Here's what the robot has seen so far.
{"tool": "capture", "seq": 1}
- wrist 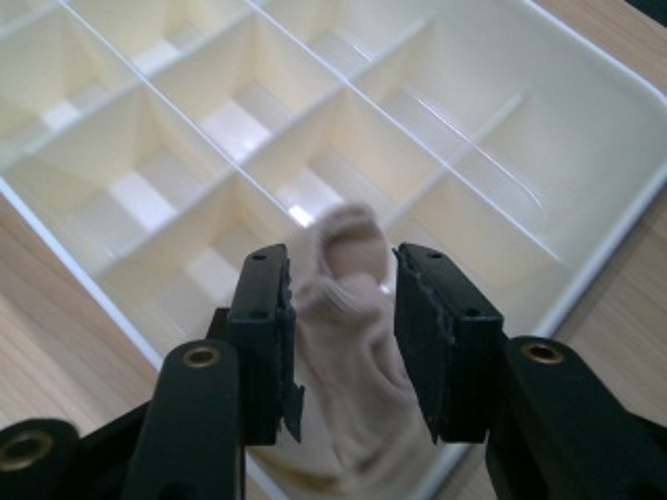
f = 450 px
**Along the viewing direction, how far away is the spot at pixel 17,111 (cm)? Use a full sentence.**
From the viewpoint of this photo, the spot at pixel 17,111 is 20.9cm away.

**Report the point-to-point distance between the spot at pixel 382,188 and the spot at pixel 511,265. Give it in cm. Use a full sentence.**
The straight-line distance between the spot at pixel 382,188 and the spot at pixel 511,265 is 7.2cm.

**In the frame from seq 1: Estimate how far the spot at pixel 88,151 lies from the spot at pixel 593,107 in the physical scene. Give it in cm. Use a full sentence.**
The distance from the spot at pixel 593,107 to the spot at pixel 88,151 is 21.6cm.

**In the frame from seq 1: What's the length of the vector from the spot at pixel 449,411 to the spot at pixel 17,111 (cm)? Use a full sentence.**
The spot at pixel 17,111 lies at a distance from the spot at pixel 449,411 of about 23.8cm.

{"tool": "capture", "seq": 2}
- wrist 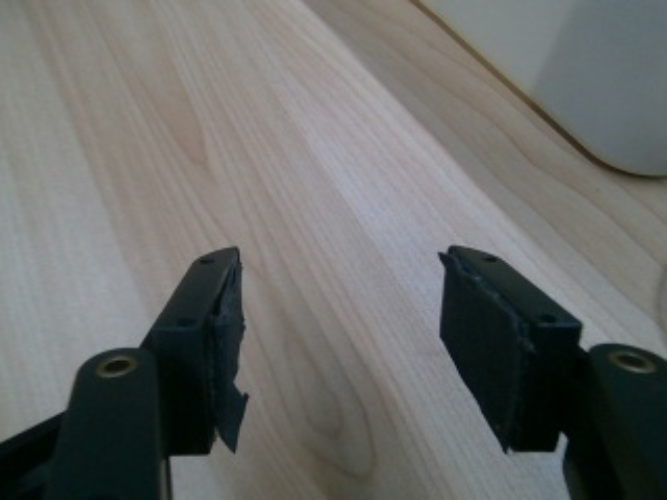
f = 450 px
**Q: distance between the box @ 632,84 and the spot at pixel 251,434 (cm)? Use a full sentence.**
In the real scene, the box @ 632,84 and the spot at pixel 251,434 are separated by 15.1cm, point to point.

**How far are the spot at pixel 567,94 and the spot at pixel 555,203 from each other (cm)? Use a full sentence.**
In the real scene, the spot at pixel 567,94 and the spot at pixel 555,203 are separated by 3.7cm, point to point.

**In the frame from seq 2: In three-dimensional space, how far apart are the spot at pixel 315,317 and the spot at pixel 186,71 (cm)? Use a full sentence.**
The Euclidean distance from the spot at pixel 315,317 to the spot at pixel 186,71 measures 12.4cm.

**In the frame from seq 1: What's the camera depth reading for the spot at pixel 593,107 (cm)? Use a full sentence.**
The z-distance from the camera to the spot at pixel 593,107 is 19.9cm.

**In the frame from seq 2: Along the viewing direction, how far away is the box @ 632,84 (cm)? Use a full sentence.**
As far as I can tell, the box @ 632,84 is 14.0cm from the camera.

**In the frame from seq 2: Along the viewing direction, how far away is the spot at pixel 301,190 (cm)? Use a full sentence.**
Relative to the camera, the spot at pixel 301,190 sits at a depth of 16.4cm.

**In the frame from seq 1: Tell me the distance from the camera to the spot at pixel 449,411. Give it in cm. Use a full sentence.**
The estimated depth of the spot at pixel 449,411 from the camera is 7.6cm.

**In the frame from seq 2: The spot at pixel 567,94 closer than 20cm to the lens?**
Yep

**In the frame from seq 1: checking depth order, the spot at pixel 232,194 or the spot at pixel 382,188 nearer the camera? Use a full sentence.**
Looking at the spot at pixel 232,194 and the spot at pixel 382,188, what sits nearer the lens is the spot at pixel 232,194.

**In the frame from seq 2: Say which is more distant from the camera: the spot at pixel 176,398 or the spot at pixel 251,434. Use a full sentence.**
For the spot at pixel 176,398 versus the spot at pixel 251,434, the deeper object is the spot at pixel 251,434.

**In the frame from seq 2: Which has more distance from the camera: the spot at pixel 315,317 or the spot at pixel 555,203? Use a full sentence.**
Between the spot at pixel 555,203 and the spot at pixel 315,317, the more distant from the lens is the spot at pixel 555,203.

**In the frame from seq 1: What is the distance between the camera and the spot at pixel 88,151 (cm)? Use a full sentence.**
Relative to the camera, the spot at pixel 88,151 sits at a depth of 18.6cm.

